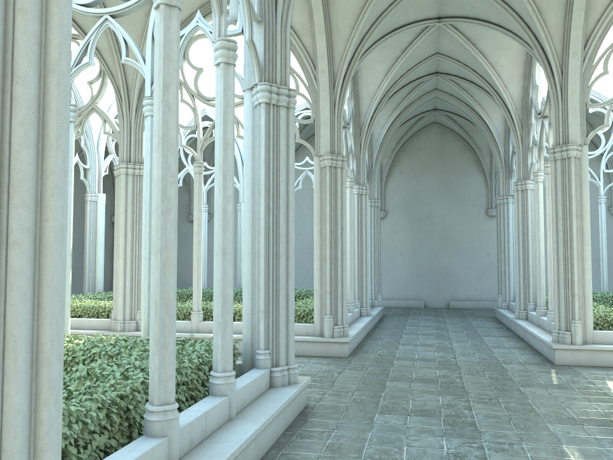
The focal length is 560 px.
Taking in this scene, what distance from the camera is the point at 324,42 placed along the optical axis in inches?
441

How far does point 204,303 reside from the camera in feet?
42.9

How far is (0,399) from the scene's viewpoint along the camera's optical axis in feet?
7.90

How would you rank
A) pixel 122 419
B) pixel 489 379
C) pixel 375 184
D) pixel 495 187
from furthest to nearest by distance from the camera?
pixel 495 187 → pixel 375 184 → pixel 489 379 → pixel 122 419

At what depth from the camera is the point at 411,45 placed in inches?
569

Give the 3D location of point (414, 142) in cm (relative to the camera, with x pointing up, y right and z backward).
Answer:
(371, 461, -2394)

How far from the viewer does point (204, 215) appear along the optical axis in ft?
69.7

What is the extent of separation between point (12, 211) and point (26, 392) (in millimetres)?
797

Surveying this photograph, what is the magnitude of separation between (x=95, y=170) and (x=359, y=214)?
8574 millimetres

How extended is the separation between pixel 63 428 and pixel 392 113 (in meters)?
16.7

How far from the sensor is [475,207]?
2326 cm

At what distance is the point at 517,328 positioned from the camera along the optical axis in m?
14.6

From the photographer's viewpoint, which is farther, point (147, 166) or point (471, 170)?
point (471, 170)

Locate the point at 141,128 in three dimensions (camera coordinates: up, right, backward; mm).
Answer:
(2299, -3724, -12697)

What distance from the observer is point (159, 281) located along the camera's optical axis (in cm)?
416

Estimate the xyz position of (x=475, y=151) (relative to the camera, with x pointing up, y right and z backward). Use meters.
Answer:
(3.24, 6.99, -23.32)

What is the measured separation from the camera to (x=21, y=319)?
2454 mm

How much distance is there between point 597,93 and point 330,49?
1162cm

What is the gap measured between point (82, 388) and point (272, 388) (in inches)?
111

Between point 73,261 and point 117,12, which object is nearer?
point 117,12

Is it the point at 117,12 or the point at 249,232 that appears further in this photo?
the point at 117,12

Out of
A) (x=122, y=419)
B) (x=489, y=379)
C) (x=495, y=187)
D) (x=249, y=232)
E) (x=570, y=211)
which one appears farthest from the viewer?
(x=495, y=187)

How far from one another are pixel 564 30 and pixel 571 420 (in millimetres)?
7297
